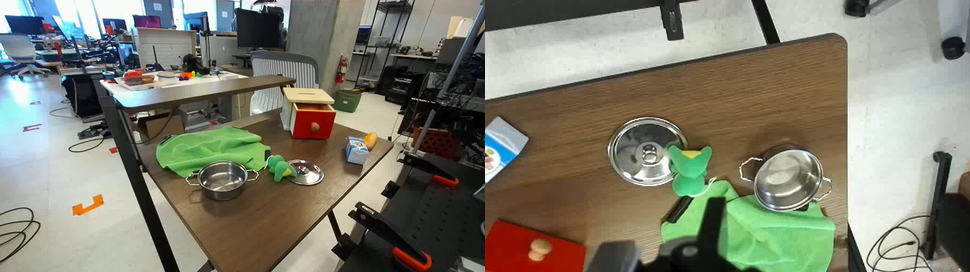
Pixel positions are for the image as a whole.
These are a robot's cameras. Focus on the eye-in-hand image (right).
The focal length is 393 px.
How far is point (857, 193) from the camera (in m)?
1.47
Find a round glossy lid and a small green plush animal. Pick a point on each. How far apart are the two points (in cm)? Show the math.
Round glossy lid: at (632, 158), depth: about 50.3 cm
Small green plush animal: at (689, 169), depth: about 49.4 cm
Offset in the image plane: about 7.5 cm
Depth offset = 50.3 - 49.4 = 0.9 cm
Straight-line distance = sqrt(offset in the image plane^2 + depth offset^2) = sqrt(7.5^2 + 0.9^2) = 7.6 cm
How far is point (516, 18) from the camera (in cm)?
39.0
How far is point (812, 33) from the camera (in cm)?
111.6
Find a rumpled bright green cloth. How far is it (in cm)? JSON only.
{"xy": [768, 237], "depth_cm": 58.8}
